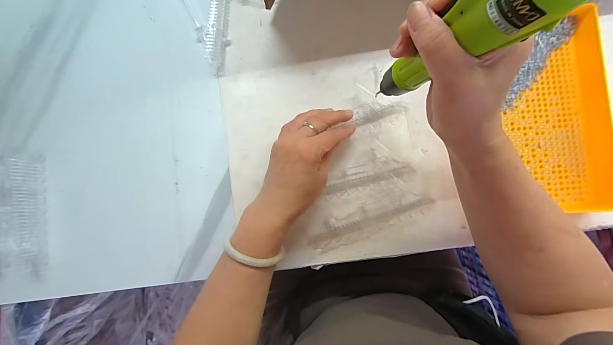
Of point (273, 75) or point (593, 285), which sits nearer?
point (593, 285)

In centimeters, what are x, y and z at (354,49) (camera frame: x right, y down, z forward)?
(6.6, -16.9, 38.6)

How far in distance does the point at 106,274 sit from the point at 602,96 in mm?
672

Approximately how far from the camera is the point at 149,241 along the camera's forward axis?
400 millimetres

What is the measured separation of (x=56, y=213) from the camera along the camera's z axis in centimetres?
40.4

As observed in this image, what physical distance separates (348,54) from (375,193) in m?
0.194

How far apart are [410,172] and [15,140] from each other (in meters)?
0.551

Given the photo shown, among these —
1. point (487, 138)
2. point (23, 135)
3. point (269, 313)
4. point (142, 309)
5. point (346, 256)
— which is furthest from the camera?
point (142, 309)

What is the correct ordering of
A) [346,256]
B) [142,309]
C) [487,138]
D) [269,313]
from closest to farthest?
[487,138] → [346,256] → [269,313] → [142,309]

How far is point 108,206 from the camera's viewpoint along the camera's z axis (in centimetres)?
41.0

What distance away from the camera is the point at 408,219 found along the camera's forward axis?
1.191 feet

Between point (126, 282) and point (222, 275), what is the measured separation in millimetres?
191

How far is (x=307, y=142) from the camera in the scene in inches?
11.97

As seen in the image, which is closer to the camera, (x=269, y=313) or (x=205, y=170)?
(x=205, y=170)

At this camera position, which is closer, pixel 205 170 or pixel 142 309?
pixel 205 170

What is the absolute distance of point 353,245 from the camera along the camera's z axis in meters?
0.364

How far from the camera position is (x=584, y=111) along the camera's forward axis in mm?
340

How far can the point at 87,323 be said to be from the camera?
80.6 cm

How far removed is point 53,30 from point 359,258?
0.546 metres

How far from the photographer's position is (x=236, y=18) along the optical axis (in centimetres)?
39.8

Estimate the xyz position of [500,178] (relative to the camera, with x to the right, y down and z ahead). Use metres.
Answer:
(0.161, 0.005, 0.234)

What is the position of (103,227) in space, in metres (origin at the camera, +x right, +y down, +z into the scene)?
(-0.296, 0.080, 0.410)

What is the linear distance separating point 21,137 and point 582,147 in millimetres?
748
